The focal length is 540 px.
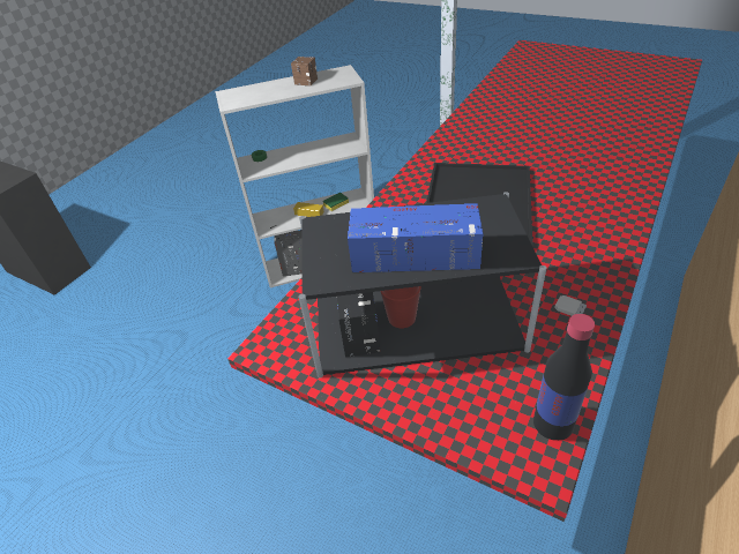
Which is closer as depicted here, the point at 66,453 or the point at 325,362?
the point at 325,362

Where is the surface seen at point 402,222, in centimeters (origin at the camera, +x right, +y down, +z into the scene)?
(4.9, -8.2, 79.6)

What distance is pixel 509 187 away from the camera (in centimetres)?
129.0

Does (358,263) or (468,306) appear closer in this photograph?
(358,263)

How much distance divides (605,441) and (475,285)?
1.036 m

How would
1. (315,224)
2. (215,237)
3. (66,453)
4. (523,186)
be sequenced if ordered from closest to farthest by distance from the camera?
(315,224) < (523,186) < (66,453) < (215,237)

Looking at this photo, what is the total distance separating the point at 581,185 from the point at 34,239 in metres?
2.219

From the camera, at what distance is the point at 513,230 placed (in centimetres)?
87.1

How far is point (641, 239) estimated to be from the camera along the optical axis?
112.1 centimetres

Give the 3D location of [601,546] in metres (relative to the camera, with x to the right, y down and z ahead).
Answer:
(0.655, 0.763, 1.516)

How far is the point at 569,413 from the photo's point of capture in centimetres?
75.6

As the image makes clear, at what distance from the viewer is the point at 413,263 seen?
0.807 meters

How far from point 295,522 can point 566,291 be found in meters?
1.117

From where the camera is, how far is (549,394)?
2.453 ft

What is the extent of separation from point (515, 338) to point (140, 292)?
199.7 cm

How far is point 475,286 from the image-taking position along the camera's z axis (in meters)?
1.046

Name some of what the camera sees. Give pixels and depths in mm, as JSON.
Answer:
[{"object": "plug", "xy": [569, 306], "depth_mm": 986}, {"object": "box", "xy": [358, 323], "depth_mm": 887}, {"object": "cup", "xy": [401, 309], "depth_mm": 938}]

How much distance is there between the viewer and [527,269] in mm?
801
